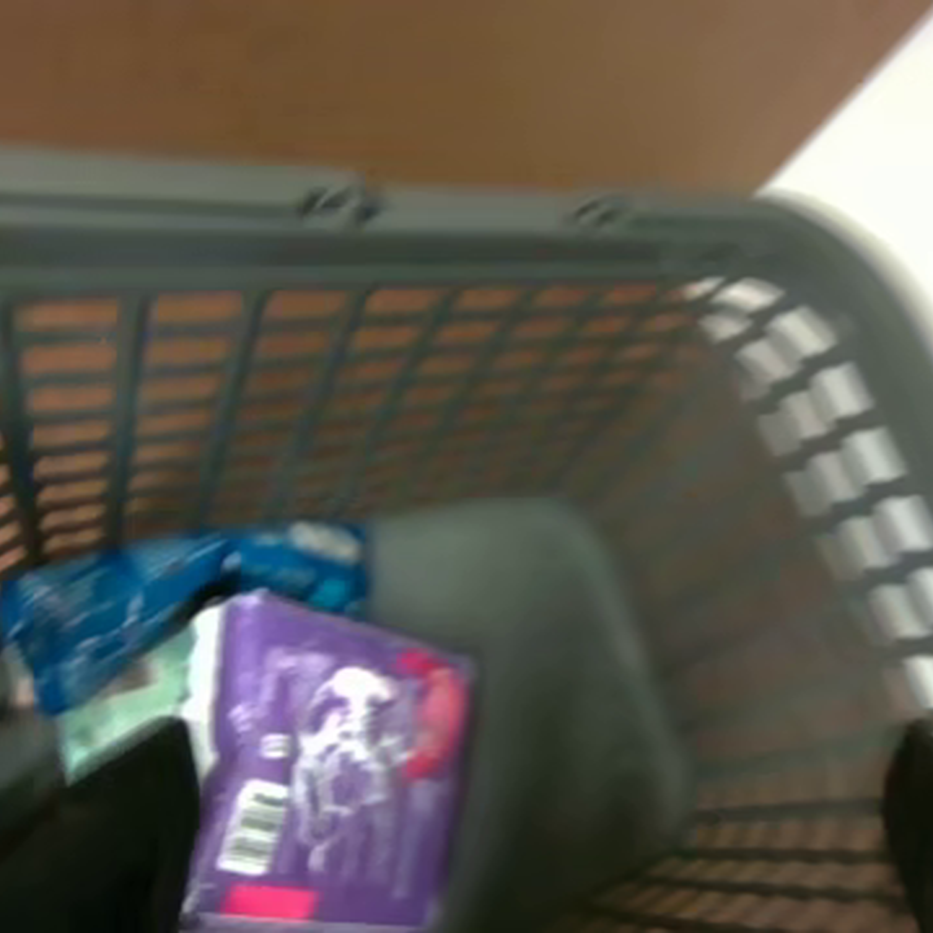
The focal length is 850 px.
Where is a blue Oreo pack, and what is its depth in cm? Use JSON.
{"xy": [92, 610], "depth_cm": 35.0}
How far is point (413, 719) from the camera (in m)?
0.38
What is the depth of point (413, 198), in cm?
27.0
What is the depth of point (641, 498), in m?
0.50
